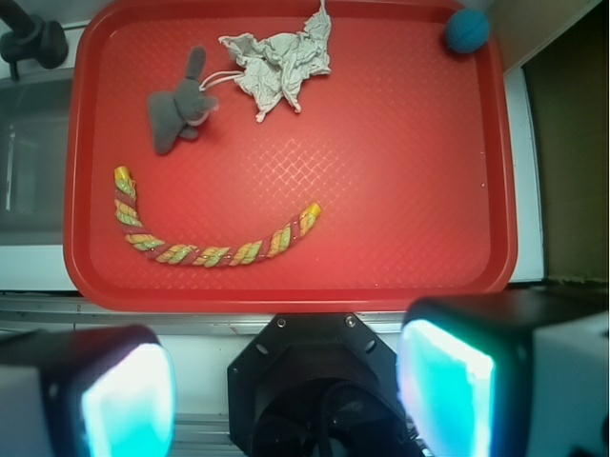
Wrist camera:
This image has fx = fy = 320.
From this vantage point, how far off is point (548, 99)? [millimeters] approx. 296 mm
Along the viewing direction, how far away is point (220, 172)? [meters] approx. 0.287 m
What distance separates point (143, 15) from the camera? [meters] approx. 0.294 m
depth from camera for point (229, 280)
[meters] approx. 0.280 m
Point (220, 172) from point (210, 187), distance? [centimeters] approx. 1.6 cm
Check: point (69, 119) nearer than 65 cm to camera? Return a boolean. true
